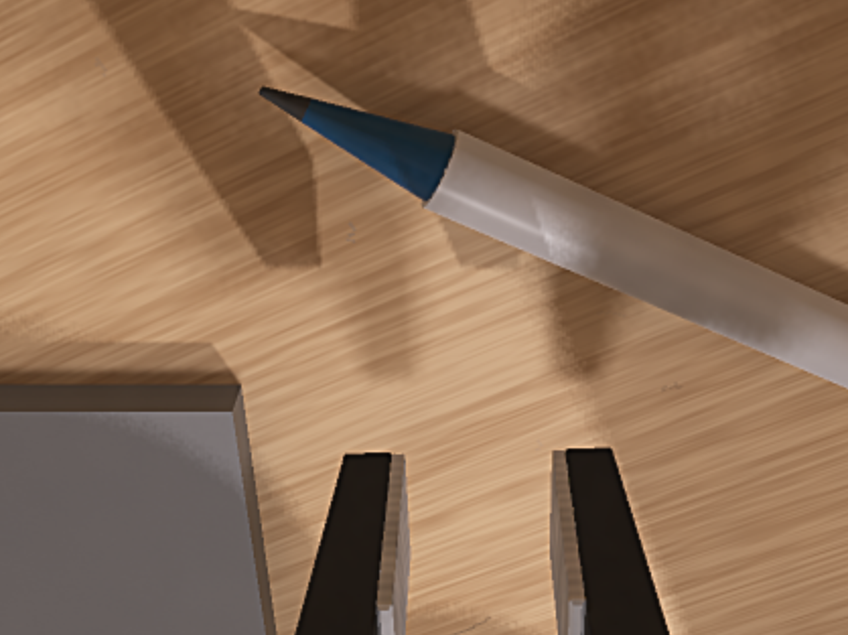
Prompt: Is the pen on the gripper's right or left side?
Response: right

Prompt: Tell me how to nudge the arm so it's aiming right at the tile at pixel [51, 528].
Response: left 0.062 m; down 0.020 m

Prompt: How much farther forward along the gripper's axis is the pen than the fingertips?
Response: 0.010 m

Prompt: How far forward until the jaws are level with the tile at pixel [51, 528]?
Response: 0.017 m

